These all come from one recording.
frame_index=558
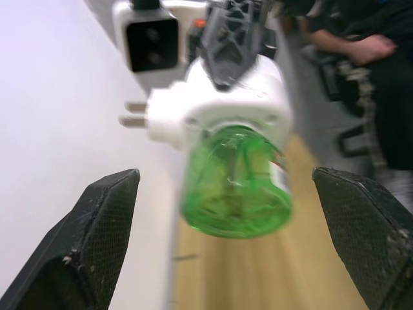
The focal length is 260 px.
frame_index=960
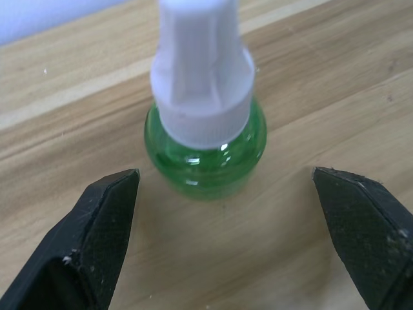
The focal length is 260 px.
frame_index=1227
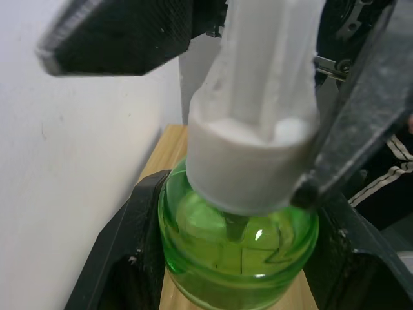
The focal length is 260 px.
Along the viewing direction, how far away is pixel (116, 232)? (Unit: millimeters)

62 millimetres

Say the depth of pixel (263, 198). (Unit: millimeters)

55 millimetres

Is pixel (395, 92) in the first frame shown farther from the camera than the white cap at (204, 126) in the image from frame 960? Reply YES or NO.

YES

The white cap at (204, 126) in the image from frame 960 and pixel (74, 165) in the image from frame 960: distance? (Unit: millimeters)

83 millimetres

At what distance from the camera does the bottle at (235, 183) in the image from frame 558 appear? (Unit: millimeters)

94 millimetres

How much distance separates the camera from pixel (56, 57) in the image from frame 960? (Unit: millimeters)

154 millimetres

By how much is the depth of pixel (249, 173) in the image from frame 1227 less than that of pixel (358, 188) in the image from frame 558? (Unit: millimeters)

24 millimetres

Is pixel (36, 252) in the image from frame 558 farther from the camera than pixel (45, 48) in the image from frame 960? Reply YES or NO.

NO

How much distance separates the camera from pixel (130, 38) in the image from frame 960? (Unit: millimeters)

157 millimetres

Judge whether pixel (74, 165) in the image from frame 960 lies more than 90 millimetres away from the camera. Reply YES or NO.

YES

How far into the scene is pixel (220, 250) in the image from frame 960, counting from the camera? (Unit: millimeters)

102 millimetres

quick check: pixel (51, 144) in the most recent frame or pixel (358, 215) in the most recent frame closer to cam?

pixel (358, 215) in the most recent frame

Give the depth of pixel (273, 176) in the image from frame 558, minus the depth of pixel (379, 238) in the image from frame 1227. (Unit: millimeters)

32 millimetres

